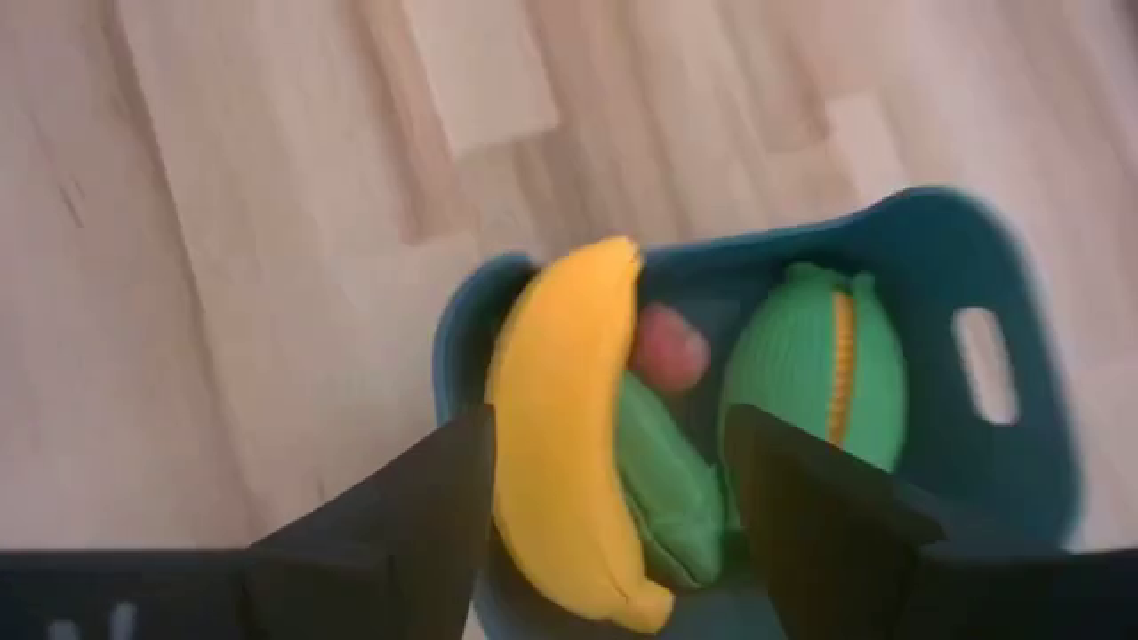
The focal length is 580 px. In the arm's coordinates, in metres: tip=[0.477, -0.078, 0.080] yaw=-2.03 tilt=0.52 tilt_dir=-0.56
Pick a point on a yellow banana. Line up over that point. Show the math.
Yellow banana: pixel (562, 425)
Where the gripper would land: (604, 420)
Error right in the image ~ -0.010 m
Error up in the image ~ -0.002 m
Image right, in the arm's axes = (cos(yaw), sin(yaw)) = (cos(-2.03), sin(-2.03)) = (-0.443, -0.896)
Image up, in the arm's axes = (-sin(yaw), cos(yaw)) = (0.896, -0.443)
Move = error right * image right + error up * image up = -0.010 * (-0.443, -0.896) + (-0.002) * (0.896, -0.443) = (0.003, 0.010) m
New position = tip + move = (0.477, -0.078) + (0.003, 0.010) = (0.480, -0.068) m
Length of the move = sqrt(0.003**2 + 0.010**2) = 0.010 m
Lined up to begin with (within 0.02 m)? 0.010 < 0.02, so yes
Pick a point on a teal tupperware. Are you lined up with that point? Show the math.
Teal tupperware: pixel (969, 233)
Where the gripper would land: (604, 420)
Error right in the image ~ 0.109 m
Error up in the image ~ 0.053 m
Image right, in the arm's axes = (cos(yaw), sin(yaw)) = (cos(-2.03), sin(-2.03)) = (-0.443, -0.896)
Image up, in the arm's axes = (-sin(yaw), cos(yaw)) = (0.896, -0.443)
Move = error right * image right + error up * image up = 0.109 * (-0.443, -0.896) + 0.053 * (0.896, -0.443) = (-0.001, -0.121) m
New position = tip + move = (0.477, -0.078) + (-0.001, -0.121) = (0.476, -0.199) m
Length of the move = sqrt((-0.001)**2 + (-0.121)**2) = 0.121 m
Lined up (within 0.02 m)? 0.121 >= 0.02, so no
